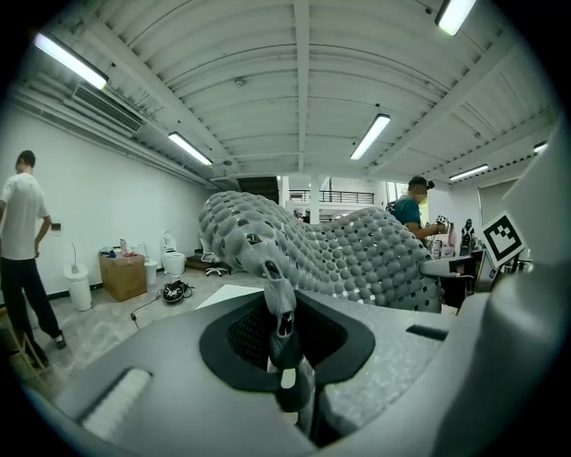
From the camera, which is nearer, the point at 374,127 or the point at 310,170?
the point at 374,127

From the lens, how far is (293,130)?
2.06m

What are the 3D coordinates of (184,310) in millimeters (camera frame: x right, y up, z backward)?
(-1382, -1164, -1425)

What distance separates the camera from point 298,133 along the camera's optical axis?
212.9cm

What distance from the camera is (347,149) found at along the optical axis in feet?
8.11

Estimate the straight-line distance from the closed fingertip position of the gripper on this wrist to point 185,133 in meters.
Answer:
3.05

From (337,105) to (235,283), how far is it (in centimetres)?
361.0

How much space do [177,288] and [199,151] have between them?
2.40m

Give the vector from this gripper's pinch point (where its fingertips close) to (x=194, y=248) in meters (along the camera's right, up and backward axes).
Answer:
(-2.893, -0.667, -3.699)

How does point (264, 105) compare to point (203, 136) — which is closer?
point (264, 105)

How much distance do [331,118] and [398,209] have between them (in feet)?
5.46

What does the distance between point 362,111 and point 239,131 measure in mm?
2025

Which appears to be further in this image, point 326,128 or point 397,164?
point 397,164

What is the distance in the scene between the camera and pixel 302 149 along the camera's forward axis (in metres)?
2.34

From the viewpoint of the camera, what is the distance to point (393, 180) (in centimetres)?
317.2

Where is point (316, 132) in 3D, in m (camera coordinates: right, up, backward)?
(0.563, 1.653, -2.062)

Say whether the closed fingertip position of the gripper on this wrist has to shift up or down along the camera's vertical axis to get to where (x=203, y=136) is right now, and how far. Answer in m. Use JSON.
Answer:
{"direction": "up", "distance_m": 1.631}

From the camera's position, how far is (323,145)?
8.080 feet

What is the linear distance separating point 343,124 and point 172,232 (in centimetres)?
443.9

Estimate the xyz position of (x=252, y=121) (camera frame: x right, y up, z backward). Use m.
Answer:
(-0.506, 1.685, -1.824)

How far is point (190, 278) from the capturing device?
8.414 feet

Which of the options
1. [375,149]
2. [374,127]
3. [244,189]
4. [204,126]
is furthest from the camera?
[244,189]

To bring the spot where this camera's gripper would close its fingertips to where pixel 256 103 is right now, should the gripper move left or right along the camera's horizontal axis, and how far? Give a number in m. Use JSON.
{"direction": "left", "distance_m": 0.393}

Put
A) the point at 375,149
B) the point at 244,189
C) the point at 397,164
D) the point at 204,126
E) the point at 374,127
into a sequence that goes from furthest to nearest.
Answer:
the point at 244,189
the point at 397,164
the point at 375,149
the point at 204,126
the point at 374,127

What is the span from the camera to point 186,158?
103.49 inches

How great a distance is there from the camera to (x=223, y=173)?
356.3 centimetres

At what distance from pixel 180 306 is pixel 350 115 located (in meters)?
3.74
